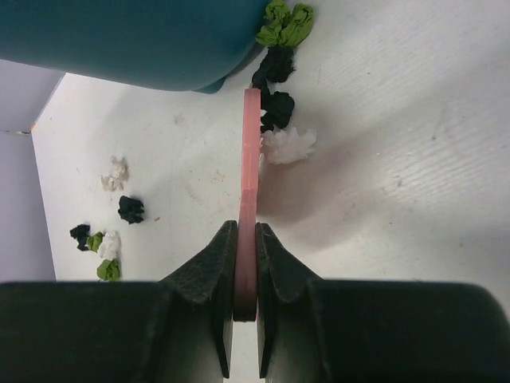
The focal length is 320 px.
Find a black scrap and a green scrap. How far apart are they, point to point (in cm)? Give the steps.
Black scrap: at (131, 211), depth ~ 41.4 cm
Green scrap: at (108, 270), depth ~ 45.4 cm
Gap across the image ~ 10.3 cm
Depth gap = 45.4 - 41.4 = 4.0 cm
Distance = sqrt(gap across the image**2 + depth gap**2) = sqrt(10.3**2 + 4.0**2) = 11.0 cm
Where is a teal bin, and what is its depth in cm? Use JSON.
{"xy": [156, 44], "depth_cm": 22.0}
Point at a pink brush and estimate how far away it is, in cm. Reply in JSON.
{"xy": [245, 277], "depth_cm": 11.7}
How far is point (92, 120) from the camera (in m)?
0.521
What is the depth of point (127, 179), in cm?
44.7
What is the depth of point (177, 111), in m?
0.373
